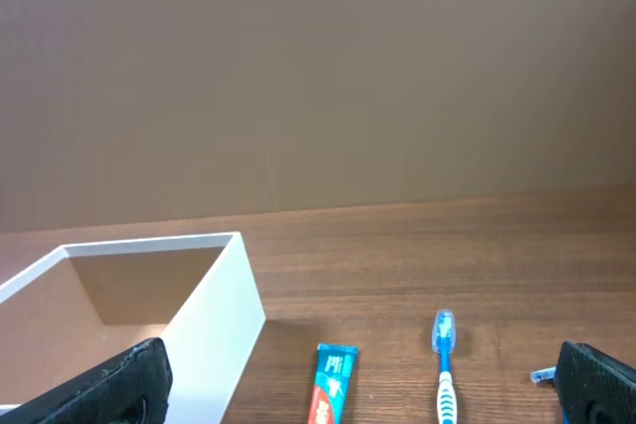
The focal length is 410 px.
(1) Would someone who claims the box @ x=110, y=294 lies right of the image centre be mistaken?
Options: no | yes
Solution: yes
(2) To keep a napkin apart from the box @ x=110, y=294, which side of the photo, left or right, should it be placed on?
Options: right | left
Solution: right
